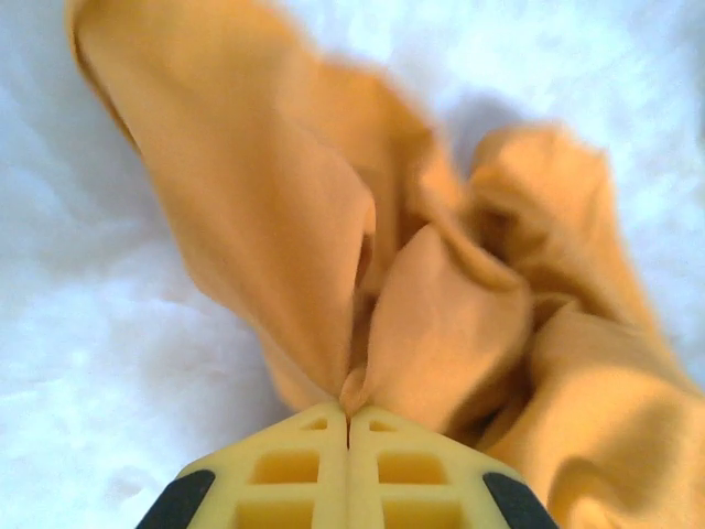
How much further from the camera does the surface at (617, 397) appear to be than the surface at (431, 490) (cm)? Tell me briefly. Answer: The gap is 6.8 cm.
Which one is more in the foreground, the surface at (378, 98) or the surface at (39, 90)? Tell me briefly. Answer: That would be the surface at (39, 90).
Roughly how far is the surface at (608, 433) from the surface at (431, 490) in the actual scene (cm)? Tell me briefly. Answer: Approximately 9.5 cm.
Depth of the surface at (224, 261) from the viewer (cm)? Tell me briefly. Answer: Depth: 15.6 cm.
Is the gap between the camera and the surface at (28, 100) smaller than 10 cm? Return a boolean. Answer: false
i need the depth for the surface at (608, 433)
Report lengths in cm. Tell me briefly. Answer: The depth is 12.7 cm.
How far apart are the surface at (617, 397) and the surface at (224, 261) in real space, point to point (cm)? Tell me briefly. Answer: It's about 13.4 cm.
